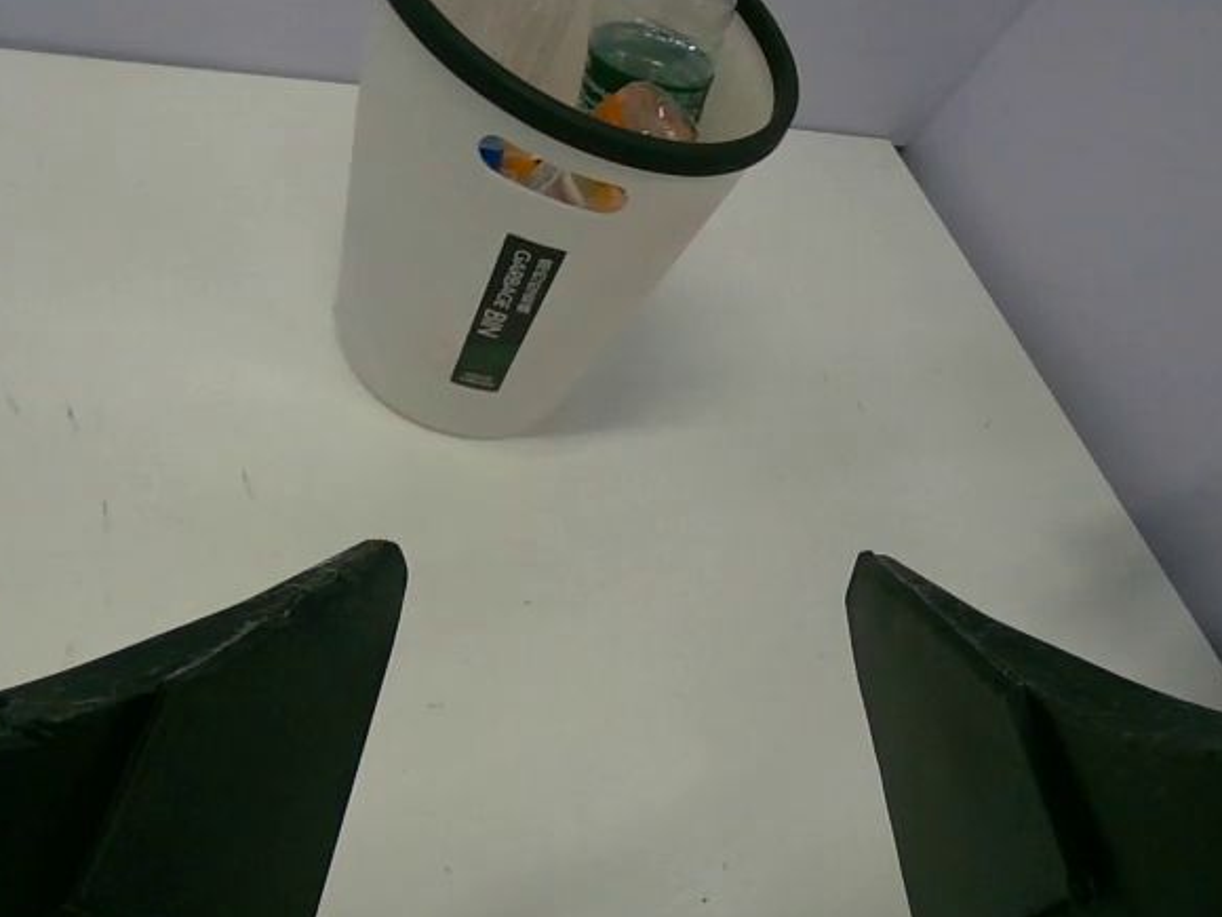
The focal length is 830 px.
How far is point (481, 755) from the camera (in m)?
0.416
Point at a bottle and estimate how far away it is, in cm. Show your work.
Pixel: (662, 13)
Edges: (592, 26), (721, 43)
Apparent span = sqrt((721 - 592)^2 + (43 - 26)^2) = 130 px
Actual span: about 6.6 cm
Depth = focal length * actual span / apparent span = 830 * 6.6 / 130 = 42.1 cm
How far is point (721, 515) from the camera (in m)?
0.559
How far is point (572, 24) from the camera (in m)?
0.441
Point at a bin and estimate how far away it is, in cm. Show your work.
Pixel: (489, 291)
Edges: (351, 186), (705, 222)
Apparent span = sqrt((705 - 351)^2 + (222 - 186)^2) = 356 px
Actual span: about 17.1 cm
Depth = focal length * actual span / apparent span = 830 * 17.1 / 356 = 39.9 cm
